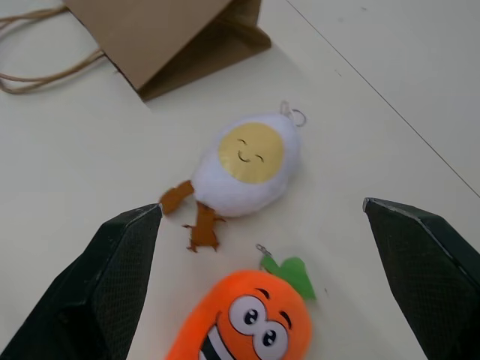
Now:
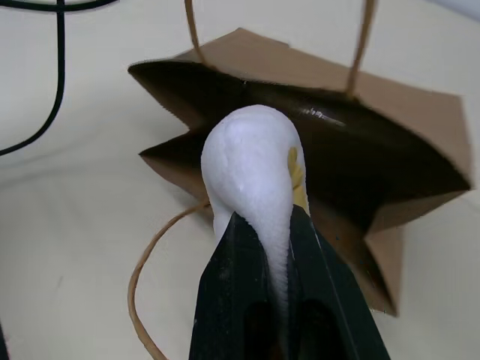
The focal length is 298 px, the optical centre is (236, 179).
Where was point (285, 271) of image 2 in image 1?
moved
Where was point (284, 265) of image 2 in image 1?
moved
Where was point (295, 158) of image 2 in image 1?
moved
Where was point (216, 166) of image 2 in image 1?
moved
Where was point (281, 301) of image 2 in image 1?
moved
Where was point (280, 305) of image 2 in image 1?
moved
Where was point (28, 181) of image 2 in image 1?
out of view
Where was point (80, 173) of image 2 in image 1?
out of view
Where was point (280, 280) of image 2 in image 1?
moved
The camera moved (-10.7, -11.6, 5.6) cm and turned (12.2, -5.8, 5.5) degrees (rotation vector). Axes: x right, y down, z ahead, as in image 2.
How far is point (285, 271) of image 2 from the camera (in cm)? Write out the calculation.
In image 1: it moved, so can't triangulate
Depth by eye: about 6.7 cm
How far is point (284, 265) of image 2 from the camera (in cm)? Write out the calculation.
In image 1: it moved, so can't triangulate
Depth by eye: about 6.7 cm
